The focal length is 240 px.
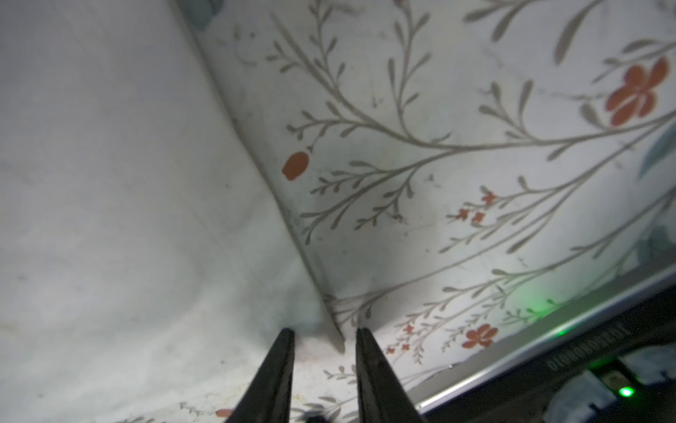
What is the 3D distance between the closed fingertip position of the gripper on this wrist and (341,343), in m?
0.01

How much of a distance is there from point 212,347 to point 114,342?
37 millimetres

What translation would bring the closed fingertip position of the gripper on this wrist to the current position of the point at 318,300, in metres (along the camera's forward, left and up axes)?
(-0.005, 0.002, 0.017)

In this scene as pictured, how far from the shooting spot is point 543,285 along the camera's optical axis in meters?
0.09

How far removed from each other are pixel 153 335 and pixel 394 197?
0.10 m

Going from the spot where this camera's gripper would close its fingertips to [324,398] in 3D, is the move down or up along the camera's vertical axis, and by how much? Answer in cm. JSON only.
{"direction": "down", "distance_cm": 3.7}

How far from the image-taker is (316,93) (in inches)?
2.42

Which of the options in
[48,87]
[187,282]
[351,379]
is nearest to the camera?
[48,87]

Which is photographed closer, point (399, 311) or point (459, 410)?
point (399, 311)

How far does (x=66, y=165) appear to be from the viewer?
0.213ft

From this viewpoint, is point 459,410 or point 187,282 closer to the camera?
point 187,282

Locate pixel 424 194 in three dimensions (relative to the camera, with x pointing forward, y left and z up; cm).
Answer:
(7.5, -3.1, 0.4)

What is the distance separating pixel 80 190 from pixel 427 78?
101 mm

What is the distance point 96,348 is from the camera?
0.305ft

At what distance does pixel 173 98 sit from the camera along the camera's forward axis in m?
0.06

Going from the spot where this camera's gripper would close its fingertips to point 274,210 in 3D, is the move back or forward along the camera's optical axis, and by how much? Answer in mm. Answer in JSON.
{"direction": "back", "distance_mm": 20}

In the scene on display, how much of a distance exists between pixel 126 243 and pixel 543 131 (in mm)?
131

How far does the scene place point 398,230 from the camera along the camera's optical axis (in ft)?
0.26

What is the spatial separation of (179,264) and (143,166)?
0.03 meters

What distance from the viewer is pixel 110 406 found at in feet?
0.35

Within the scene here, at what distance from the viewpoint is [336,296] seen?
89mm

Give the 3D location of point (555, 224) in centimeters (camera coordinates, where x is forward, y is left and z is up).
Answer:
(8.2, -8.0, -0.6)

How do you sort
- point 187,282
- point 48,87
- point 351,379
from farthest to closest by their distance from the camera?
point 351,379
point 187,282
point 48,87

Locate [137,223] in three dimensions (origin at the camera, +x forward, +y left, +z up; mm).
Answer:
(73, 58, -5)

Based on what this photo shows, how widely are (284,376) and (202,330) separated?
4.0cm

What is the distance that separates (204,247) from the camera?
0.08 meters

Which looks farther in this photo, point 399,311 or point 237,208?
point 399,311
